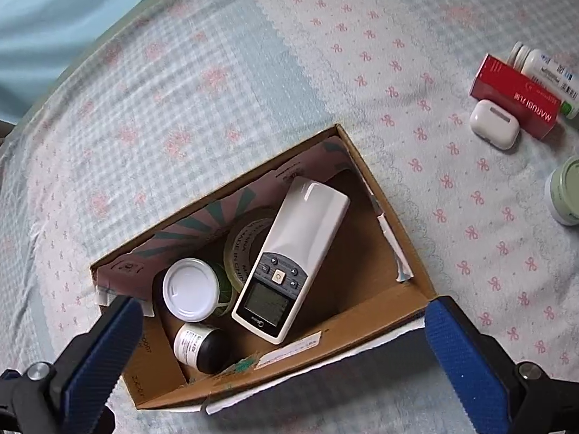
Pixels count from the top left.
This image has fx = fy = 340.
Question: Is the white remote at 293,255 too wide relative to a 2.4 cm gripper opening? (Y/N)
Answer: Y

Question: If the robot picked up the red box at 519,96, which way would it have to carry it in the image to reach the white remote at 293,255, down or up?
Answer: down

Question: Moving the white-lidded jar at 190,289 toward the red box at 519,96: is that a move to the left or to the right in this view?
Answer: right

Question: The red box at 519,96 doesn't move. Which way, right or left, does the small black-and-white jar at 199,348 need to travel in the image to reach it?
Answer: right

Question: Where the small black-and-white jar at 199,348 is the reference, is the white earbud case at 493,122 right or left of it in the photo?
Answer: right

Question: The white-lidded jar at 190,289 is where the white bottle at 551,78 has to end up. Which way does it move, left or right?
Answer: left

